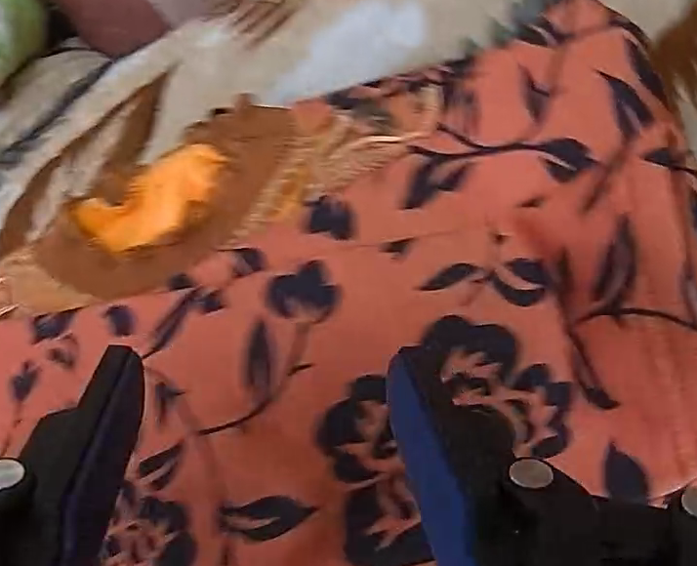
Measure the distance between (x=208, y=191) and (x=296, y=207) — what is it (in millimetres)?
55

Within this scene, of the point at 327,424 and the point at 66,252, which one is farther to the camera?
the point at 66,252

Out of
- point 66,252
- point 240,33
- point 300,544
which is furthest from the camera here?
point 240,33

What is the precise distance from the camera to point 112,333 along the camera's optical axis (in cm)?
24.4

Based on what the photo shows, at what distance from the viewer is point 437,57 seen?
0.27 m

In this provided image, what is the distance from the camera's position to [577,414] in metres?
0.16

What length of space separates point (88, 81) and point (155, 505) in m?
0.36

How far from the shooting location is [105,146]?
359mm

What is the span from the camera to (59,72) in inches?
17.46

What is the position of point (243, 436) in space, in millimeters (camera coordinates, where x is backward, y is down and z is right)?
(-197, 53, -34)

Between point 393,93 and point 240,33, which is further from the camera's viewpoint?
point 240,33

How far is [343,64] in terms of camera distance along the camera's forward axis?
0.30 metres

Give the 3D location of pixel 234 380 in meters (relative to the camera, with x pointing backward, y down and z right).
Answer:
(-0.208, 0.035, -0.039)

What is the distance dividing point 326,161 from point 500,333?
0.12 m

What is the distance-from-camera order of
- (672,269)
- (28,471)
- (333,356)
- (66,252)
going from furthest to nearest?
(66,252), (333,356), (672,269), (28,471)

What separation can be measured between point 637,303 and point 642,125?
5.7 cm

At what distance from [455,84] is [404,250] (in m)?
0.08

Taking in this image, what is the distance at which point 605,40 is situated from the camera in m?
0.18

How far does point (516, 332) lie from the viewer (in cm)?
17.9

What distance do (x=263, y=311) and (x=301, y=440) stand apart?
5.0cm

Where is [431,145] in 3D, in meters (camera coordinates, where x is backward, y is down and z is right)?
(-0.228, -0.052, 0.033)

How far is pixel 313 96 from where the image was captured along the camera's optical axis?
0.29 metres

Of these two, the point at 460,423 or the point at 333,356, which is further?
the point at 333,356
